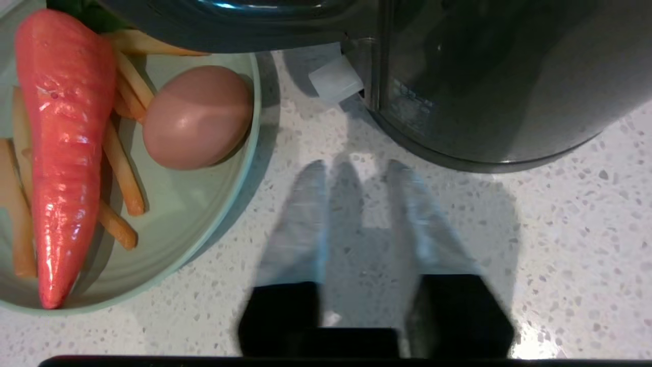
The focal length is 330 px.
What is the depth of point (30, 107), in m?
0.168
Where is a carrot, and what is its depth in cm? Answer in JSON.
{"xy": [66, 153], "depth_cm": 16.7}
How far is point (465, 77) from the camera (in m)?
0.098
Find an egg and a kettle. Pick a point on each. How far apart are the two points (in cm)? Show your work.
Egg: at (196, 118), depth: about 16.0 cm
Kettle: at (483, 92), depth: about 10.2 cm
Gap in the image plane: about 11.2 cm
Depth gap = 16.0 - 10.2 = 5.8 cm
Distance = sqrt(gap in the image plane^2 + depth gap^2) = sqrt(11.2^2 + 5.8^2) = 12.6 cm
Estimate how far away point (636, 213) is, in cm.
14.4
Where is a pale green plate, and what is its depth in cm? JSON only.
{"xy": [183, 217], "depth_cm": 18.6}
